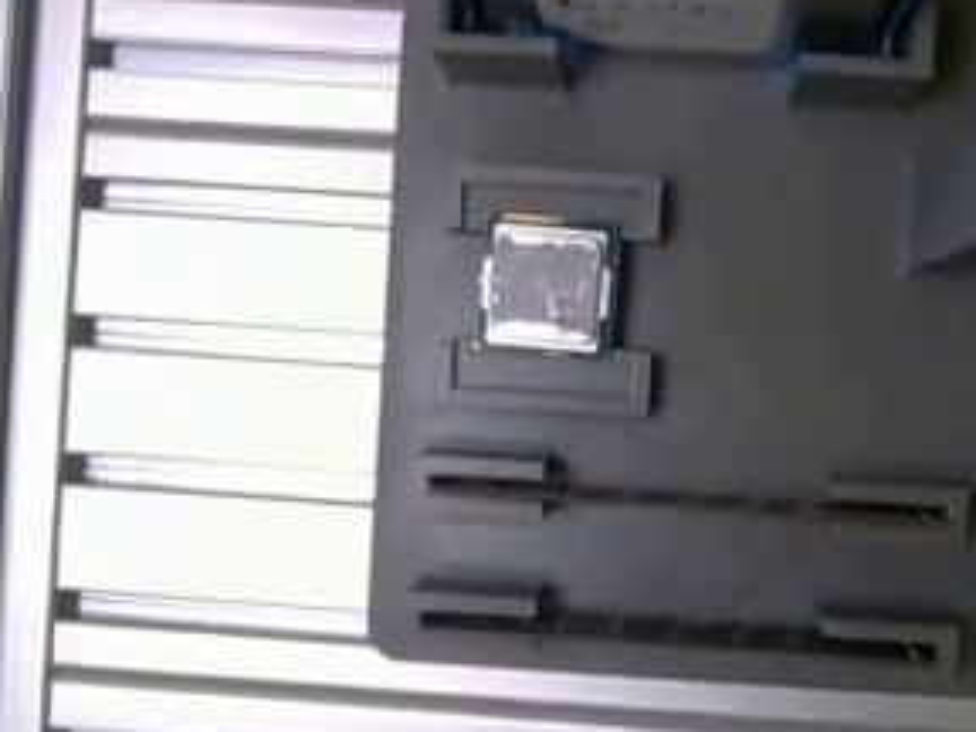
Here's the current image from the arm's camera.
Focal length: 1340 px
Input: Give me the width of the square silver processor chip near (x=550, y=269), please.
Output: Roughly 3.5 centimetres.
